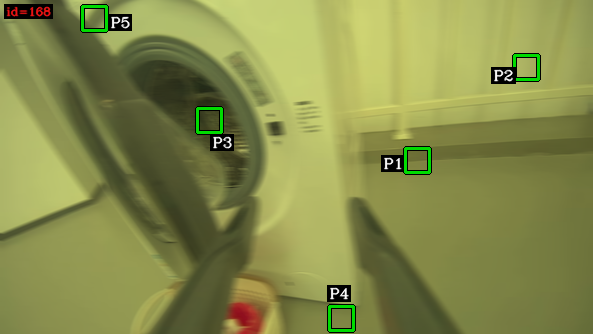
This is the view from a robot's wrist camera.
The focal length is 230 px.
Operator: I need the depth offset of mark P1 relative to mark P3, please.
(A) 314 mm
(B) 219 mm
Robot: A
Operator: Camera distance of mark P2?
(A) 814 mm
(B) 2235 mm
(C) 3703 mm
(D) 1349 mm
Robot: A
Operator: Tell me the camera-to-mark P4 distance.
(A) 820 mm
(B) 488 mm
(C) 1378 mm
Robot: B
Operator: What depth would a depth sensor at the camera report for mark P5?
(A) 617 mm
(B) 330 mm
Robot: B
